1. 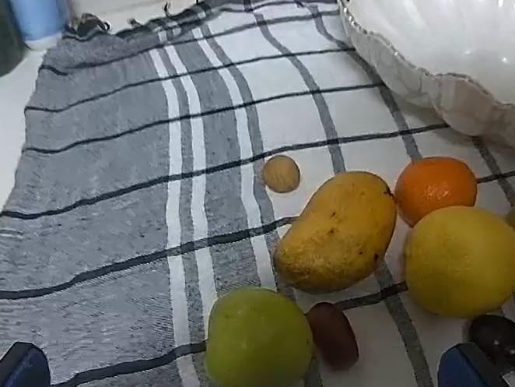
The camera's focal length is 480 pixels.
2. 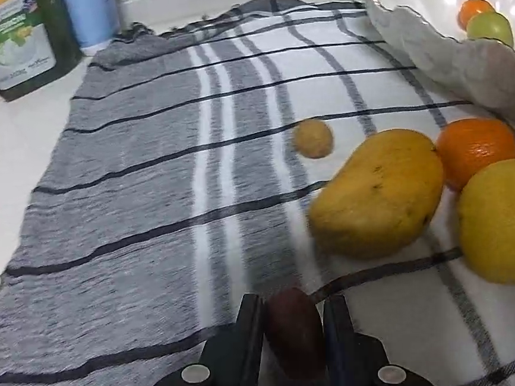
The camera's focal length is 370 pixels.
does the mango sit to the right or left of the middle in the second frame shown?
right
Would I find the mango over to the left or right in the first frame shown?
right
